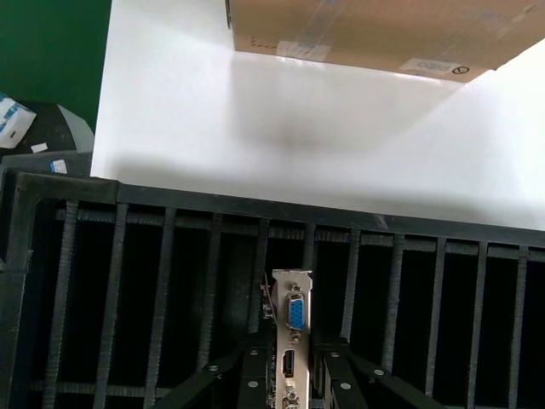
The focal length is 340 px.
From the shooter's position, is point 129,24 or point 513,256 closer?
point 513,256

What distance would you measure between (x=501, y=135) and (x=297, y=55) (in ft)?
0.931

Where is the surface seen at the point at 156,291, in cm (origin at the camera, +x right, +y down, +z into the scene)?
(-9.9, 7.2, 28.0)

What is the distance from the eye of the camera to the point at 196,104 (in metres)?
0.397

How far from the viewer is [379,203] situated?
1.355ft

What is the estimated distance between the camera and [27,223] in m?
0.252

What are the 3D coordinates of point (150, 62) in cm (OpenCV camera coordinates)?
(-14.7, -17.1, 39.3)

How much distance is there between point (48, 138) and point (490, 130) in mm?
927

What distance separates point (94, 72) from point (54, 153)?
350 millimetres

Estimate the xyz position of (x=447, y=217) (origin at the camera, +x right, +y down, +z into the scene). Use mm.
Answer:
(219, 14, 419)

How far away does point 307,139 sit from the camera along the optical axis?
408mm

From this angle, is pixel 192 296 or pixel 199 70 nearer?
pixel 192 296

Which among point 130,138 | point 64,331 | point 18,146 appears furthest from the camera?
point 18,146

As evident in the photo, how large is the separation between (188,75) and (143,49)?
2.38 inches

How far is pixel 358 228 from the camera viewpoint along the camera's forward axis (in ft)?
0.884

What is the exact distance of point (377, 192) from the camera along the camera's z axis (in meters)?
0.413

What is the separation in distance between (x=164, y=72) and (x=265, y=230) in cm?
24.6

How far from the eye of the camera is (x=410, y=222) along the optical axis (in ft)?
0.896

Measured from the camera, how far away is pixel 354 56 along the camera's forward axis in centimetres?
38.9

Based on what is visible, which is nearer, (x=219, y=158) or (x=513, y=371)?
(x=513, y=371)

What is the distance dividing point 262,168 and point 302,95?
4.08 inches

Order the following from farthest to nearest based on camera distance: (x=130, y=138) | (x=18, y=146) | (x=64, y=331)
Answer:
(x=18, y=146) > (x=130, y=138) > (x=64, y=331)

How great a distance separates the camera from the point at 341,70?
41.4 cm
